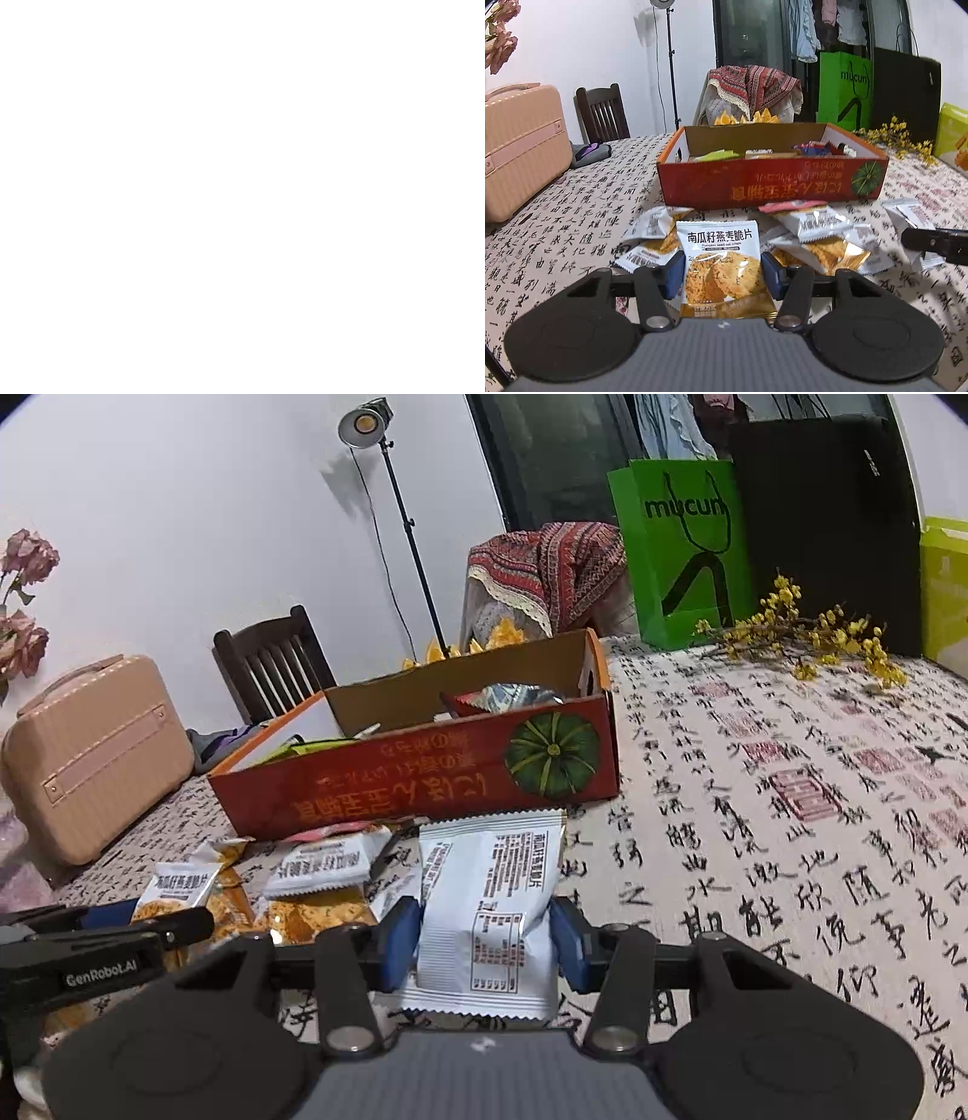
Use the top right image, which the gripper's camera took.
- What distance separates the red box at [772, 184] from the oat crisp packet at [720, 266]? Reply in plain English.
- Around 162 mm.
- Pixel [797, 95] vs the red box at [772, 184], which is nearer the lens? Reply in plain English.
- Should be the red box at [772, 184].
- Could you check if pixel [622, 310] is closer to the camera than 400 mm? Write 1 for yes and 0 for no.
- 1
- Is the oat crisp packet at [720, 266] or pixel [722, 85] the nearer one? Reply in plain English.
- Looks like the oat crisp packet at [720, 266].
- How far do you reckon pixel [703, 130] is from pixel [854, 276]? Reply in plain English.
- I get 426 mm.
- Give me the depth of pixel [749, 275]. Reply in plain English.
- 136 mm.
